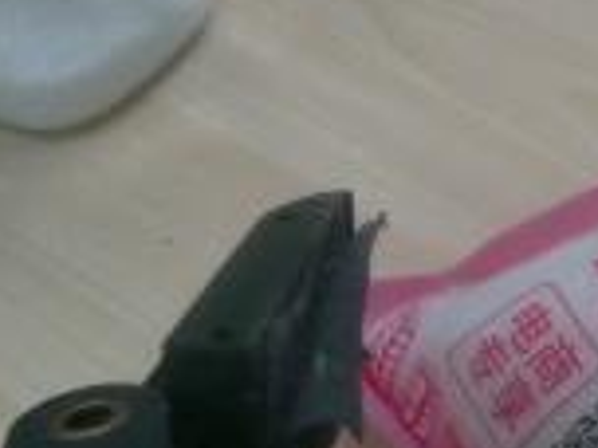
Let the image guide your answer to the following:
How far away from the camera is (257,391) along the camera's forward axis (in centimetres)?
7.1

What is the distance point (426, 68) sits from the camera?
0.246 meters

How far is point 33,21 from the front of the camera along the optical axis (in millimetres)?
228

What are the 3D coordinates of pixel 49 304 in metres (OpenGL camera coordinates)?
(-0.056, -0.018, -0.218)

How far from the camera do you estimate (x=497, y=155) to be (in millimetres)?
222

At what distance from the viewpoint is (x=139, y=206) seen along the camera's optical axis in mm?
232

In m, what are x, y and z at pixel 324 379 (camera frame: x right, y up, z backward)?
(0.003, -0.015, -0.083)

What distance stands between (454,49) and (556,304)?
126 mm

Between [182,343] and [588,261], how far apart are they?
0.096 meters

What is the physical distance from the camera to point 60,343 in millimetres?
211

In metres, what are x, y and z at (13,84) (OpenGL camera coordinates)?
(-0.070, 0.036, -0.238)

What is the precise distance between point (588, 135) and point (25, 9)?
5.68 inches

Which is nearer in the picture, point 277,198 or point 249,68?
point 277,198

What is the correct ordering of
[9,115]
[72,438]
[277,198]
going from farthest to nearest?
[9,115], [277,198], [72,438]

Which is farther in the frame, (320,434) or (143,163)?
(143,163)

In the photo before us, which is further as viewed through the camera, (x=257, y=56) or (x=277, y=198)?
(x=257, y=56)

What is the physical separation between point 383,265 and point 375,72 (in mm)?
68

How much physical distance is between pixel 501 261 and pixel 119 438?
4.23 inches

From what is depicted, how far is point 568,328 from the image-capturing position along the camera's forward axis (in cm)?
13.8

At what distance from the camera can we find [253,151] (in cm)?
23.7

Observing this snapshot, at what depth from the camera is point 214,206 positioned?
0.228m

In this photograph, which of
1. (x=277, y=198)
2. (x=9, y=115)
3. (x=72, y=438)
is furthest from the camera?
(x=9, y=115)
